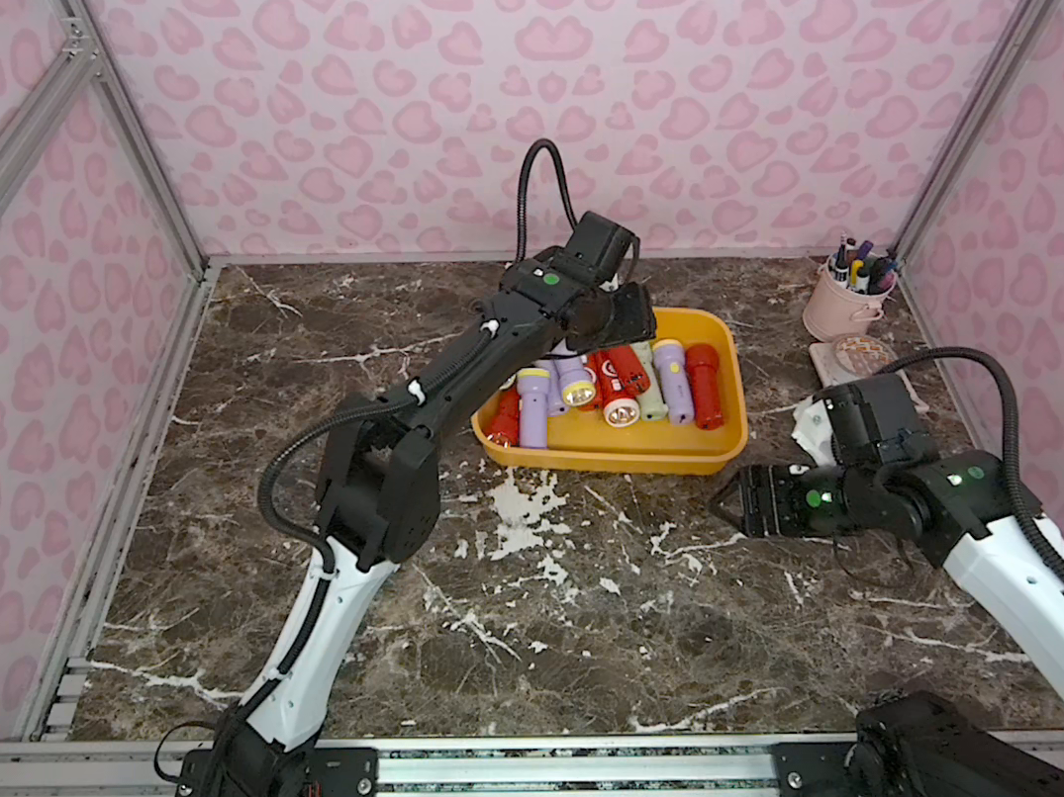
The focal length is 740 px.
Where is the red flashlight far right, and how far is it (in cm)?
(704, 361), 104.7 cm
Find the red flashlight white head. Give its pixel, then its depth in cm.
(623, 408), 100.4 cm
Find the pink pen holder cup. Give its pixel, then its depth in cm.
(834, 312), 105.4 cm
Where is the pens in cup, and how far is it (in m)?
(856, 266), 1.023 m
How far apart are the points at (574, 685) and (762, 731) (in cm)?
20.2
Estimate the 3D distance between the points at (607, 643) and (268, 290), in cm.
73.8
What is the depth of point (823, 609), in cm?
86.6
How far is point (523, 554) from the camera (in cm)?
90.9
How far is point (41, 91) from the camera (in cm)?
86.5
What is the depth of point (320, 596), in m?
0.62
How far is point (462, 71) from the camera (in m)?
1.02
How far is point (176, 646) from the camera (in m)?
0.85
